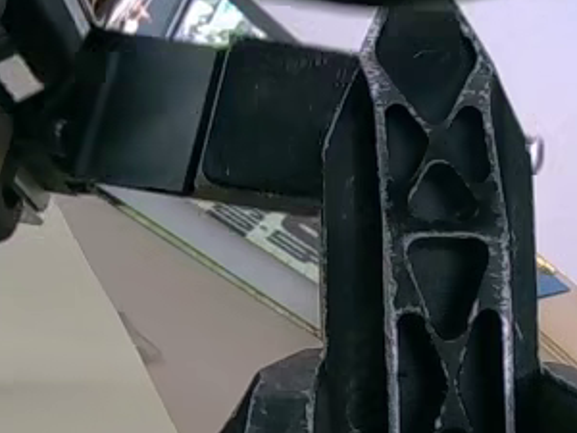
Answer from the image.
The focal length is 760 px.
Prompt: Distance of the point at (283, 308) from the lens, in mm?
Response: 500 mm.

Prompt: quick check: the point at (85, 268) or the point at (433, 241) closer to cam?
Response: The point at (433, 241).

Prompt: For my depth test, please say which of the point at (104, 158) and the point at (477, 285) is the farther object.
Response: The point at (104, 158).

